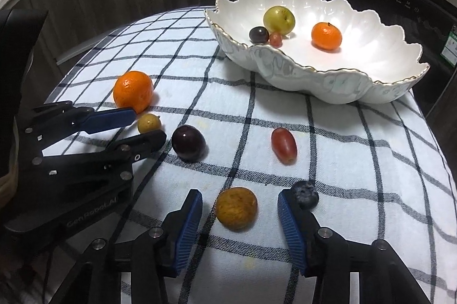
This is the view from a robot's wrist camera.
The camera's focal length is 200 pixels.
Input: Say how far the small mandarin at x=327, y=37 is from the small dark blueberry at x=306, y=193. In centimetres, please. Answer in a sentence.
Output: The actual distance between the small mandarin at x=327, y=37 and the small dark blueberry at x=306, y=193 is close to 22.2 centimetres.
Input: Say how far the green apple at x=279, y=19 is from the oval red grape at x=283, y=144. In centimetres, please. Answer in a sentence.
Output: The actual distance between the green apple at x=279, y=19 and the oval red grape at x=283, y=144 is close to 20.2 centimetres.
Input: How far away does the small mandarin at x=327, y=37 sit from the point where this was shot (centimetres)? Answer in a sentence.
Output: The camera is separated from the small mandarin at x=327, y=37 by 23.3 centimetres.
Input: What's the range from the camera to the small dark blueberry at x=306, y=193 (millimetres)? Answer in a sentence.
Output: Looking through the camera, the small dark blueberry at x=306, y=193 is about 125 millimetres away.
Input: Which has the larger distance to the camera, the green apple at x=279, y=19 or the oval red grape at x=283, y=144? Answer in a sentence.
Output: As for the green apple at x=279, y=19 and the oval red grape at x=283, y=144, the farther away is the green apple.
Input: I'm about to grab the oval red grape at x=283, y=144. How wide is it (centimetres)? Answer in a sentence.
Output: The real-world width of the oval red grape at x=283, y=144 is close to 1.9 centimetres.
